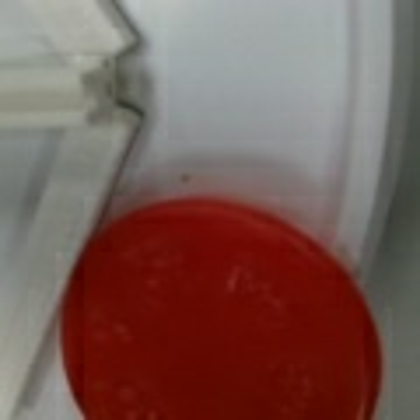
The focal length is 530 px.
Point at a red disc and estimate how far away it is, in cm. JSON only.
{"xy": [183, 309], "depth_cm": 10.3}
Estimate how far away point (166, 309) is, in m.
0.105
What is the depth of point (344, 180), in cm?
9.2
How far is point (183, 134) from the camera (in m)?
0.099
